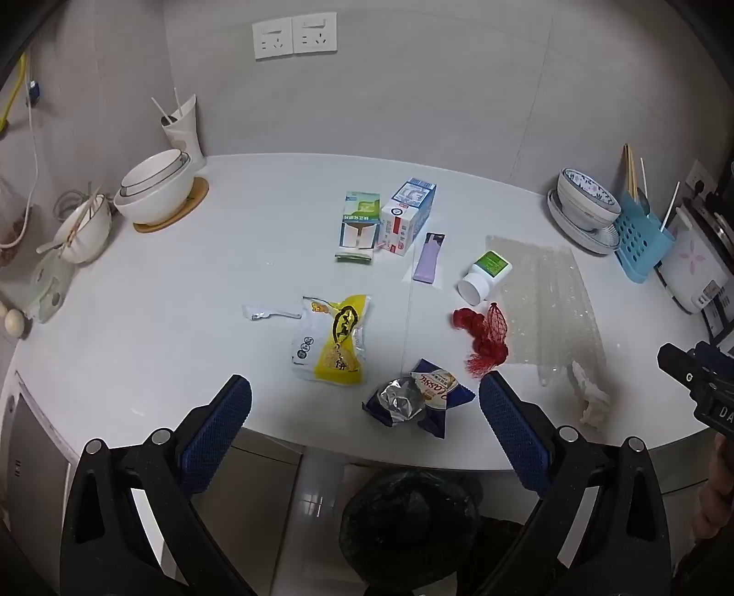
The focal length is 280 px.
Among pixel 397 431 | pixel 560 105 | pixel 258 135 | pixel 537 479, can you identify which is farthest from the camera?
pixel 258 135

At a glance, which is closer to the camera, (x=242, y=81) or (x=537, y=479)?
(x=537, y=479)

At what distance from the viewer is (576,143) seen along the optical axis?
393 millimetres

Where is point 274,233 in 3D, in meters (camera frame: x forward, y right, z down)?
(0.406, -0.136, -0.103)

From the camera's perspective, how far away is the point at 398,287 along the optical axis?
1.151 feet

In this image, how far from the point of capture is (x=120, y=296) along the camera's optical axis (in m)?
0.331

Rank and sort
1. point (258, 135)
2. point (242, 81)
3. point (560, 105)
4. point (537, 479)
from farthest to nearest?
point (258, 135), point (242, 81), point (560, 105), point (537, 479)

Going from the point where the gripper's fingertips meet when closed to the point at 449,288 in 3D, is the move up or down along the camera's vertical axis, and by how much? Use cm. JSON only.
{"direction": "up", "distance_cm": 5.2}

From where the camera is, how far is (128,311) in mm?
317

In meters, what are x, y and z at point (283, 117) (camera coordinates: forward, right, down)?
(0.496, -0.173, -0.395)

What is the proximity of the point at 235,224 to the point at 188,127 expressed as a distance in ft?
1.093

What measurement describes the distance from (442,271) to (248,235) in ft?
0.966

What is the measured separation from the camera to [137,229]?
1.372ft

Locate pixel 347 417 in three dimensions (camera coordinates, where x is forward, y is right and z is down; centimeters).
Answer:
(25.8, -1.6, 11.2)

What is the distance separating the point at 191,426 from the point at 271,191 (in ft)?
1.611

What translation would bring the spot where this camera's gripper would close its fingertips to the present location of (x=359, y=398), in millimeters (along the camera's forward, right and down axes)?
(139, -4, 62)

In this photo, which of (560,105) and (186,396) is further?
(560,105)

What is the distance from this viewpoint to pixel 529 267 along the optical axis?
0.383m

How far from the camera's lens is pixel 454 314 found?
1.002 ft

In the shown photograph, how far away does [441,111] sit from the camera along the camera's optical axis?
0.438 meters

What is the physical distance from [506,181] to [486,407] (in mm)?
591

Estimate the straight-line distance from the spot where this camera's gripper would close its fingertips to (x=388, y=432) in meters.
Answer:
0.152

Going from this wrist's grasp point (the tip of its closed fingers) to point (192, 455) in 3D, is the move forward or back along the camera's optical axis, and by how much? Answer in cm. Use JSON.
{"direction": "back", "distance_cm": 7.3}

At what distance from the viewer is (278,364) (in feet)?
0.944

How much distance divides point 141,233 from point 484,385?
608 mm

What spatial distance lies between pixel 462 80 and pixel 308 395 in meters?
0.561

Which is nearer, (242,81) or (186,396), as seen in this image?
(186,396)
